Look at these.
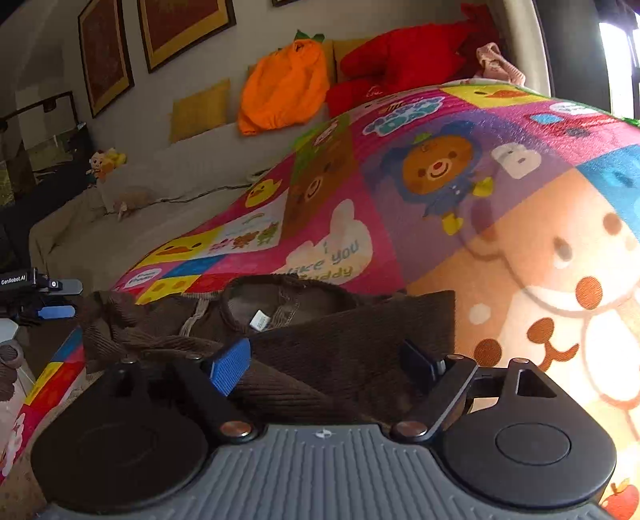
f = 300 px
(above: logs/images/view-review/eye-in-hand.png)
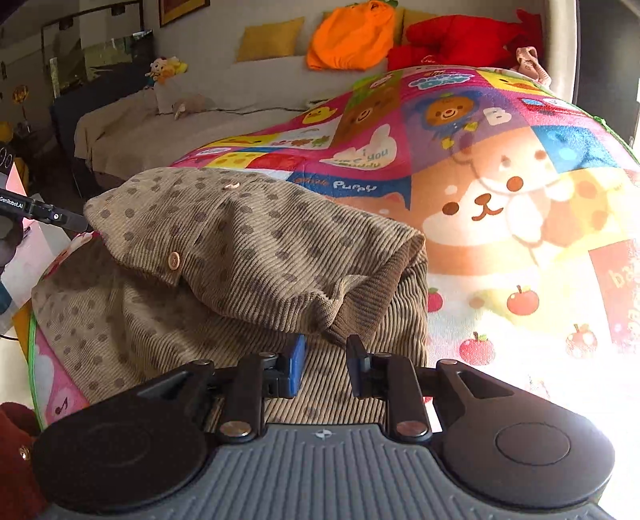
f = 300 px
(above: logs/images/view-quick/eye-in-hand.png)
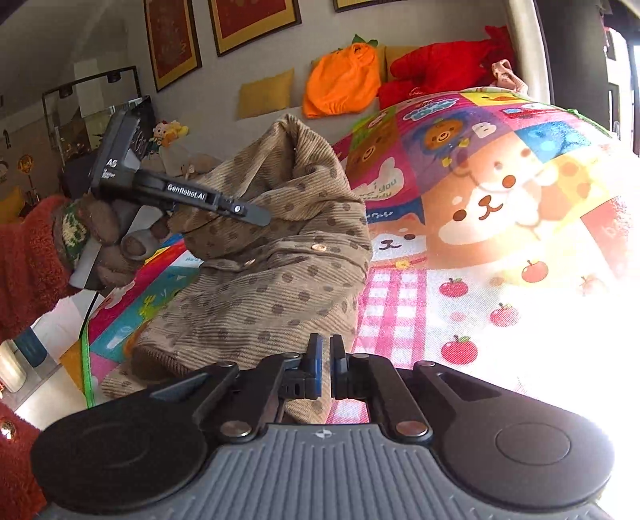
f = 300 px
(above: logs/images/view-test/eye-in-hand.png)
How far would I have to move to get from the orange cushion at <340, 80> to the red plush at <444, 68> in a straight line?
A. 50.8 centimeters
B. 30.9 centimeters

A.

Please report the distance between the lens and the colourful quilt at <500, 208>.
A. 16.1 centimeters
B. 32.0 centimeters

B.

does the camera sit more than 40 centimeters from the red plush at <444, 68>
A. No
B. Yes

B.

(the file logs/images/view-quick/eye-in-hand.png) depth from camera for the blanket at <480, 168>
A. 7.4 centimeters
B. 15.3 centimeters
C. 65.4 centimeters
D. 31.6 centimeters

D.

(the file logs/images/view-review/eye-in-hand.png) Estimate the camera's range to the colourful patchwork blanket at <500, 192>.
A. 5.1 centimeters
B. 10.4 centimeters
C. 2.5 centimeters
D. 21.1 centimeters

D.

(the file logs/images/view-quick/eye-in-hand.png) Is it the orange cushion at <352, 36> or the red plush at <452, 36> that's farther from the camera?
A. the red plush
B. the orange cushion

B.

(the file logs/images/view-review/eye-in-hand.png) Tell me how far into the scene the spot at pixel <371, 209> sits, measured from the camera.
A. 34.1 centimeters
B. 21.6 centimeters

A.

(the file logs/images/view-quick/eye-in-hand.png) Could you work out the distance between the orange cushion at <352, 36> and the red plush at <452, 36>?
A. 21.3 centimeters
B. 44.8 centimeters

B.

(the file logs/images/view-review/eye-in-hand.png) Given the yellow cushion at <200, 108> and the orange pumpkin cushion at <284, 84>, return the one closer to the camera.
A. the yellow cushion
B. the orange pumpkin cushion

B.

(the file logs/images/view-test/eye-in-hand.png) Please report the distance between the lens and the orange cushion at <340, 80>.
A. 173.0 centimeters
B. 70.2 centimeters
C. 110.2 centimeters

C.

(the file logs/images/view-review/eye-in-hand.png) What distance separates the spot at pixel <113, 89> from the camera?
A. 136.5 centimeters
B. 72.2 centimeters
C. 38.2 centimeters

A.

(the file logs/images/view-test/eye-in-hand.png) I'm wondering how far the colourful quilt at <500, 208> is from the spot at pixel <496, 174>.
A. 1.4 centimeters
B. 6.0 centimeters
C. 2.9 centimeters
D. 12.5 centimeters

B.

